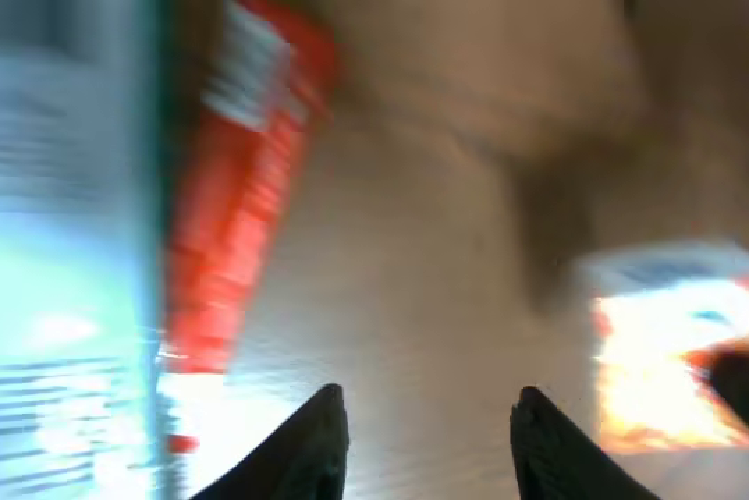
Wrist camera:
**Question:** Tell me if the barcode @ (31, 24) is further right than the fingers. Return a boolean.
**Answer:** False

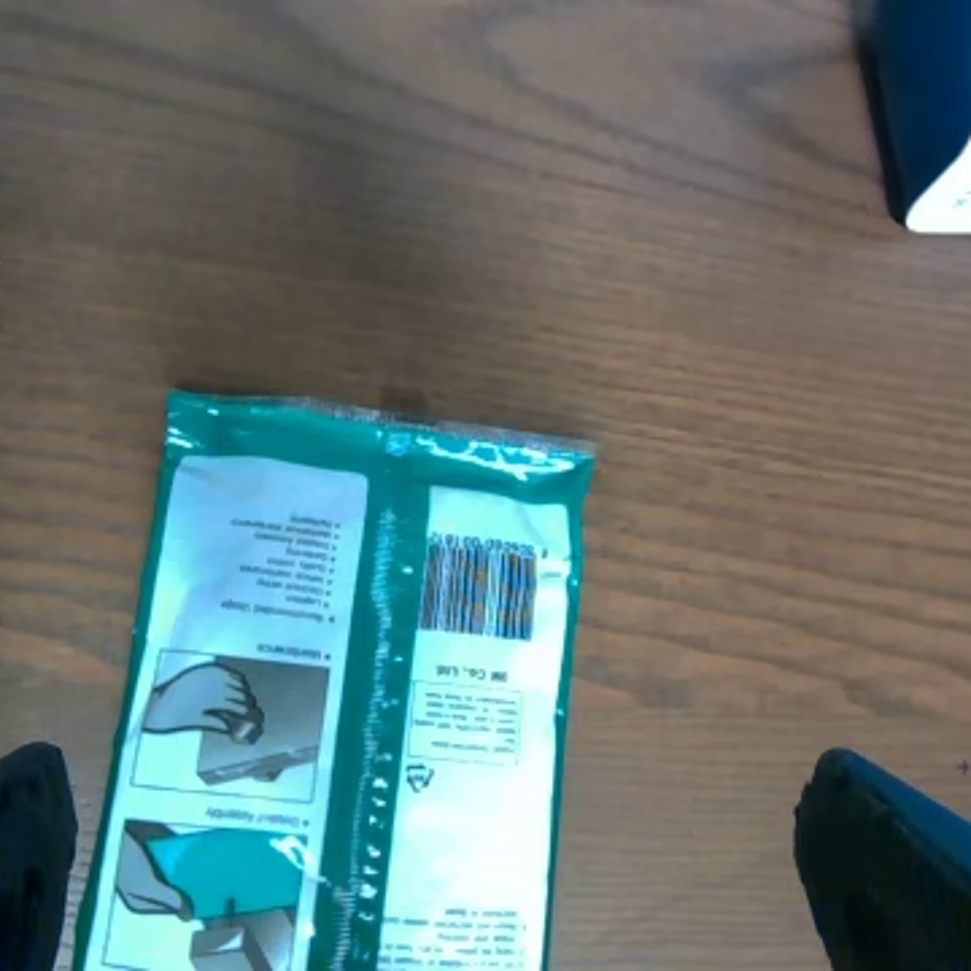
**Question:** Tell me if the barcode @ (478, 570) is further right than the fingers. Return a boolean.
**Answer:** True

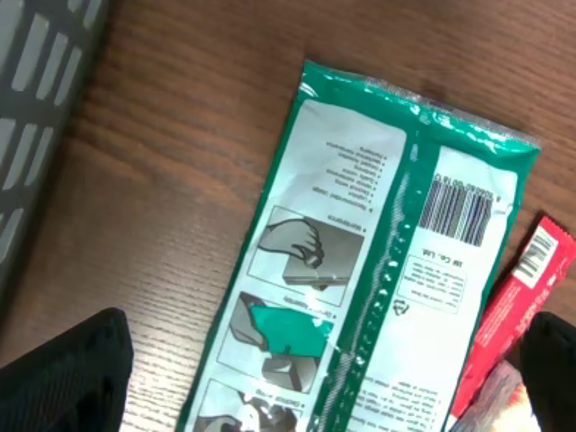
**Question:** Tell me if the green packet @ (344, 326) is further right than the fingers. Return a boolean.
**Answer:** True

